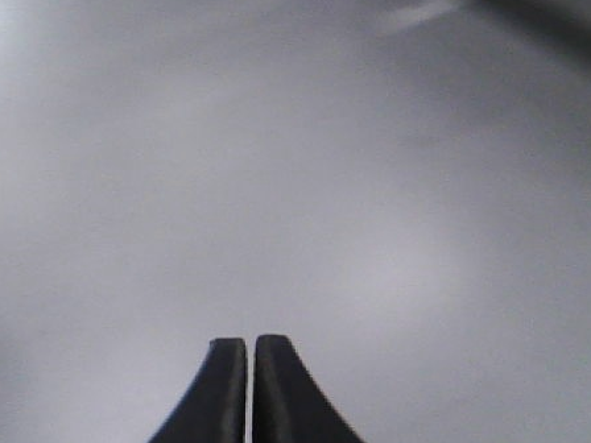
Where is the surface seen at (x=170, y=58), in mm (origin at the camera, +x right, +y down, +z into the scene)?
(-366, -480, 1901)

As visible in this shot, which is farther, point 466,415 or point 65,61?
point 65,61

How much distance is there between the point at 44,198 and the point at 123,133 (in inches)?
11.21

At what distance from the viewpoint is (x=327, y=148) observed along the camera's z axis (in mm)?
1679

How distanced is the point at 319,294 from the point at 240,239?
224 millimetres

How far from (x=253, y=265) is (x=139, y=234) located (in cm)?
26.8

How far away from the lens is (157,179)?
1.55m

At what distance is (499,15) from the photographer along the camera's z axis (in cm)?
220.2

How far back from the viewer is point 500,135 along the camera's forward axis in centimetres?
176.0

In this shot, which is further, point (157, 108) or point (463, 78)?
point (463, 78)

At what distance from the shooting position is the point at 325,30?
2.06 meters

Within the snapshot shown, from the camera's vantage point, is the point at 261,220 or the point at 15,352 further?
the point at 261,220

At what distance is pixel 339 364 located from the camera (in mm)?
1238

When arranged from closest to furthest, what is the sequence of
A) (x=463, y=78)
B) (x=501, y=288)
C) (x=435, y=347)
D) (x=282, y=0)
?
(x=435, y=347), (x=501, y=288), (x=463, y=78), (x=282, y=0)

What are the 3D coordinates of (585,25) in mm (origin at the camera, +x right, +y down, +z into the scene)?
(925, -630, 2185)

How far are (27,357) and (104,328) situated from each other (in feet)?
0.49

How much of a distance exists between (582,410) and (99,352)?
34.83 inches

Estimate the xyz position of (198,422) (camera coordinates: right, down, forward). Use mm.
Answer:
(-15, 30, 98)

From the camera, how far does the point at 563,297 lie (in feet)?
4.57

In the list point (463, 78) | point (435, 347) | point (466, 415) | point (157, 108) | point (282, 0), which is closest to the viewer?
point (466, 415)

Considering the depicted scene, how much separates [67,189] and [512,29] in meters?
1.48

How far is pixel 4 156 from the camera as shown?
156.6 cm

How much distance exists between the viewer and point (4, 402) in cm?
113.7
